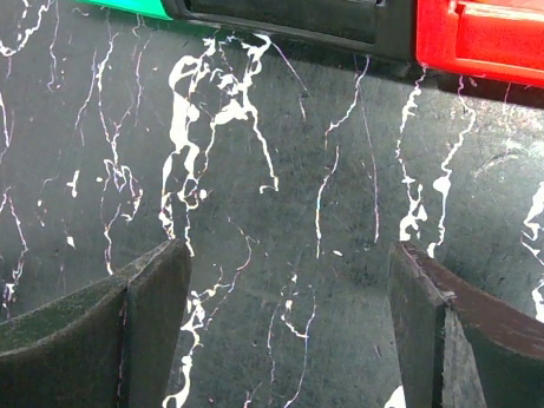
Input: Guess how far point x=137, y=406 is from the lens.
Output: 0.107m
Input: How much is the distance from point x=235, y=256 to point x=418, y=263?
Output: 0.157m
Input: How far back from the lens is point x=538, y=159?
Output: 0.199m
Input: Let me know whether point x=421, y=239 is farther from the camera than 0.1m.
Output: Yes
Input: From this vantage point, how far off is point x=418, y=263?
Output: 0.117m
Input: how much further is point x=235, y=256 than point x=478, y=139 from the cam
Output: 0.055m
